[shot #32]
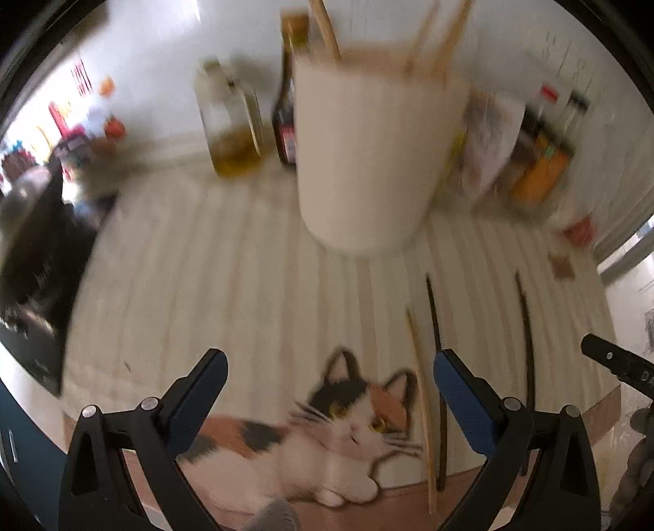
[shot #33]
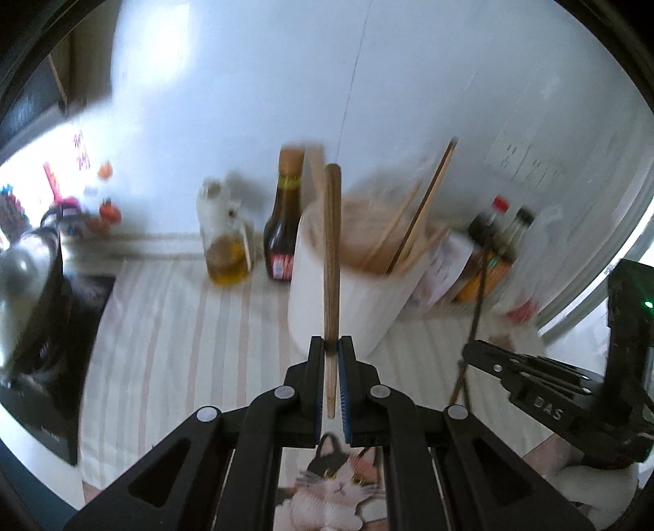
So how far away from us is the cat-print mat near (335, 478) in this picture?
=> That's 257 millimetres.
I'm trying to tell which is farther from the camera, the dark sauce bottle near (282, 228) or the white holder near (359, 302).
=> My answer is the dark sauce bottle.
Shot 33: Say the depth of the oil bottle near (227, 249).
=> That's 368 millimetres.
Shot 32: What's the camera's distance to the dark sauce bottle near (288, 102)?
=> The dark sauce bottle near (288, 102) sits about 255 millimetres away.
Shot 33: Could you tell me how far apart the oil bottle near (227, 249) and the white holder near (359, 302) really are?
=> About 241 millimetres, straight-line.
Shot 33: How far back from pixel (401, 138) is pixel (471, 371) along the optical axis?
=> By about 64 millimetres.
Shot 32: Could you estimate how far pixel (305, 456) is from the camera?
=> Roughly 189 millimetres.
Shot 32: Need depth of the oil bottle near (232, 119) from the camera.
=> That's 266 millimetres.
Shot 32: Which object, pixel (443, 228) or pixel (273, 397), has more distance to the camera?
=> The more distant is pixel (443, 228).
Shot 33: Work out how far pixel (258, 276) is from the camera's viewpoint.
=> About 446 millimetres from the camera.
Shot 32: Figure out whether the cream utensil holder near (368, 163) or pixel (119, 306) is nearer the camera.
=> Going with the cream utensil holder near (368, 163).
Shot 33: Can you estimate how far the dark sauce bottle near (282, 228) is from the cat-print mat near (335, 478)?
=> ~363 millimetres
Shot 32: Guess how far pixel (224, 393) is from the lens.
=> About 213 millimetres.
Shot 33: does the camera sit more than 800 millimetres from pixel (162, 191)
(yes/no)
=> No.
